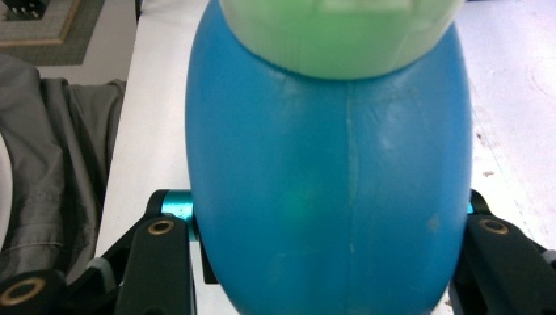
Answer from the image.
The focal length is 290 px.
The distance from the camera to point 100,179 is 27.7 cm.
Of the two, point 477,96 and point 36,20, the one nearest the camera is point 477,96.
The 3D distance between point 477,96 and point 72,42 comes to 148.1 cm.
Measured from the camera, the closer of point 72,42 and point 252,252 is point 252,252.
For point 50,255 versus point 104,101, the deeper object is point 104,101.
